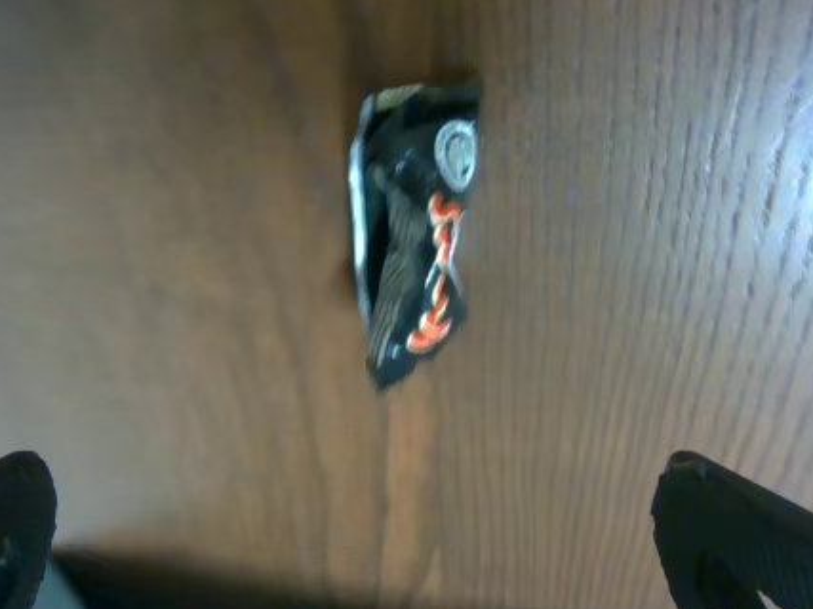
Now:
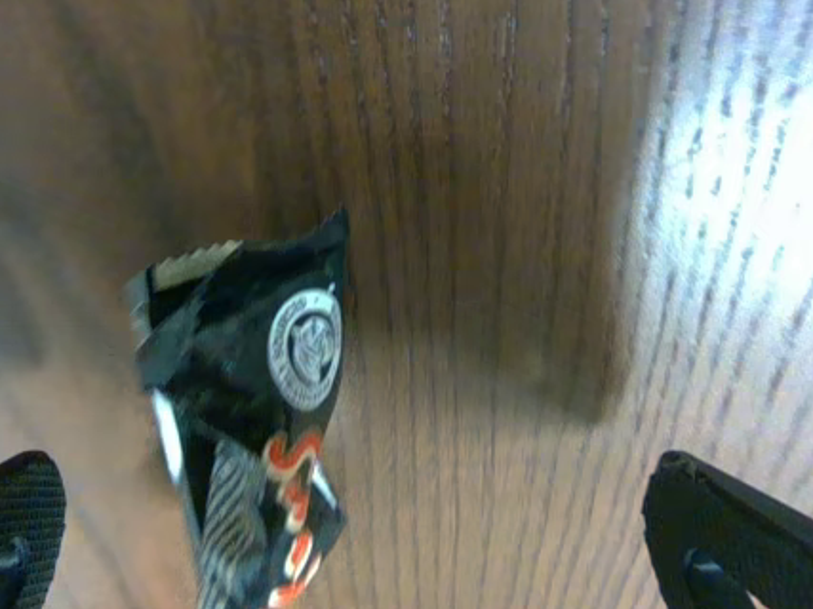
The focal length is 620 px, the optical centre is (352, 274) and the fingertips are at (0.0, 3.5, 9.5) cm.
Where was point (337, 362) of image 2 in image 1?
[473, 167]
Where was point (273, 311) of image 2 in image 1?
[438, 128]
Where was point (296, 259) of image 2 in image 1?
[451, 107]
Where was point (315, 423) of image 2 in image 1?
[459, 199]
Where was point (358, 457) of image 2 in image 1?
[479, 269]
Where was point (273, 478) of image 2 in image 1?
[432, 222]
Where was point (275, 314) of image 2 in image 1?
[439, 130]
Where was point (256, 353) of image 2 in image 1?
[428, 148]
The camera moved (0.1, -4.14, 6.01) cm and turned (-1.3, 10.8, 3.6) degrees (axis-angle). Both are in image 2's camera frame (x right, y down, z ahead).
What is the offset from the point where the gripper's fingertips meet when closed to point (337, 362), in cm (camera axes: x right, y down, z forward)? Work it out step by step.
Match in image 1: (473, 167)
Lens distortion: small
Without the rotation = (473, 167) rotated by (1.3, -10.8, -3.6) degrees = (348, 151)
Shift in y = 151 - 362 = -211 px
Pixels from centre = 151 - 274 = -123 px
Depth = (focal length * move down - pixels from centre * move ahead) / shift = (620 * (-4.14) - (-123) * 6.01) / (-211) = (-2566.8 - (-739.23)) / (-211) = -1827.57 / (-211) = 8.7 cm
Right of the camera = (x - centre x) * depth / focal length = (337 - 352) * 8.7 / 620 = -0.2 cm
Down from the camera = (y - centre y) * depth / focal length = (362 - 274) * 8.7 / 620 = 1.2 cm
Offset = (right, down, depth) - fingertips = (-0.2, 1.2, 8.7) - (0.0, 3.5, 9.5) = (-0.2, -2.3, -0.8) cm
Between the fingers? no
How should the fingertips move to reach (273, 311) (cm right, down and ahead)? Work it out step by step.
Match in image 1: (438, 128)
Lens distortion: small
Without the rotation = (438, 128) rotated by (1.3, -10.8, -3.6) degrees = (311, 113)
Shift in y = 113 - 311 = -198 px
Pixels from centre = 113 - 274 = -161 px
Depth = (focal length * move down - pixels from centre * move ahead) / shift = (620 * (-4.14) - (-161) * 6.01) / (-198) = (-2566.8 - (-967.61)) / (-198) = -1599.19 / (-198) = 8.1 cm
Right of the camera = (x - centre x) * depth / focal length = (273 - 352) * 8.1 / 620 = -1.0 cm
Down from the camera = (y - centre y) * depth / focal length = (311 - 274) * 8.1 / 620 = 0.5 cm
Offset = (right, down, depth) - fingertips = (-1.0, 0.5, 8.1) - (0.0, 3.5, 9.5) = (-1.0, -3.0, -1.4) cm
Between the fingers? no
